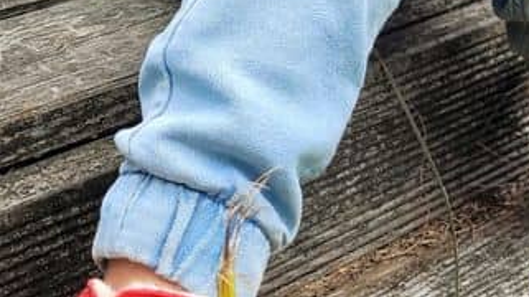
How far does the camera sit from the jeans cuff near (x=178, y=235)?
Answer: 39.5 in
